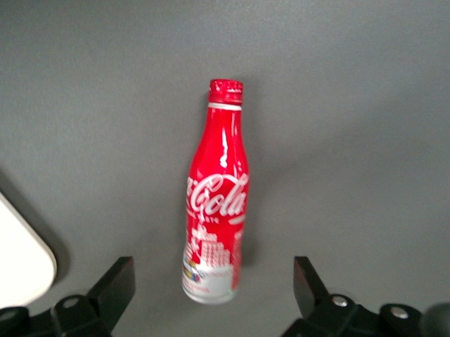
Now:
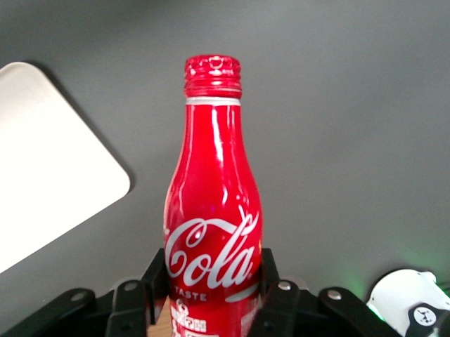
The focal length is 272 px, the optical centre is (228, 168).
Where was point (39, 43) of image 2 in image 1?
out of view
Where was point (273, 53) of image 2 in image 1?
[337, 28]
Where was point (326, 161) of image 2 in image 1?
[426, 230]
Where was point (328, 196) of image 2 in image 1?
[426, 294]
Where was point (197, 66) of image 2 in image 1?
moved
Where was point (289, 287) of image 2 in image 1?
on the gripper
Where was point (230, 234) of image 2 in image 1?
moved
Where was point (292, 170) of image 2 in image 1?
[364, 248]
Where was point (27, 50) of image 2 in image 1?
out of view
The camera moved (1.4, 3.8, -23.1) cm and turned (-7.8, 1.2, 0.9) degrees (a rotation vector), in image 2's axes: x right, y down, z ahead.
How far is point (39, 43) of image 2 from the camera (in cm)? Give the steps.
In image 1: out of view, so can't triangulate
Estimated depth ≈ 40.9 cm
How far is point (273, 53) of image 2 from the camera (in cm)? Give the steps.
In image 1: (337, 28)
Lens distortion: small
With the camera's turn undone = (337, 28) rotated by (7.8, -1.2, -0.9) degrees = (337, -23)
Parallax in y = -23 − 53 = -76 px
Pixels from centre = -23 − 168 = -191 px
Depth = (focal length × move down − pixels from centre × move ahead) ÷ parallax = (272 × 3.8 − (-191) × (-23.1)) ÷ (-76) = (1033.6 − 4412.1) ÷ (-76) = -3378.5 ÷ (-76) = 44.5 cm
